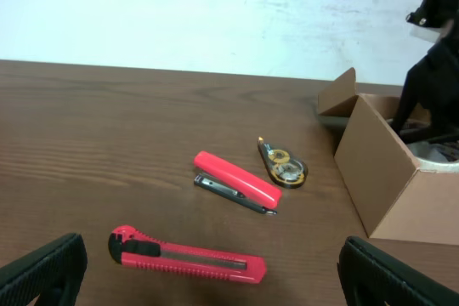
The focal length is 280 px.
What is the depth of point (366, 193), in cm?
29.7
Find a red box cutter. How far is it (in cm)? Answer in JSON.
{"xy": [138, 251], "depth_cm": 24.6}
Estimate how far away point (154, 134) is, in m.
0.408
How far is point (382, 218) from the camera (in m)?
0.265
